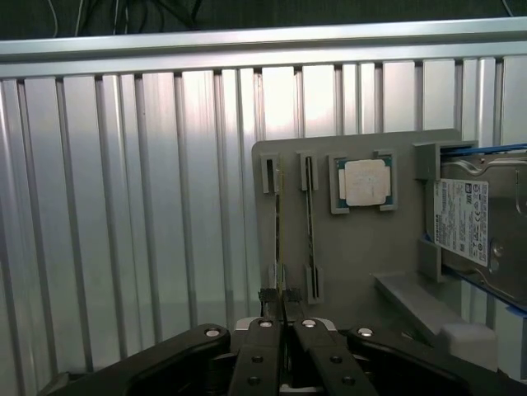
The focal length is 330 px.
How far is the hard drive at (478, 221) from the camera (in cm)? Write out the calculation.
Real span ≈ 10.4 cm
Endpoints: (478, 148), (478, 285)
Span in the image = 285 − 148 = 137 px
Distance from the camera = focal length × real span / span in the image = 330 × 10.4 / 137 = 25.1 cm
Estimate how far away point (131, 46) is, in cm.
31.4
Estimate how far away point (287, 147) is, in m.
0.32
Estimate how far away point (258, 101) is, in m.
0.32
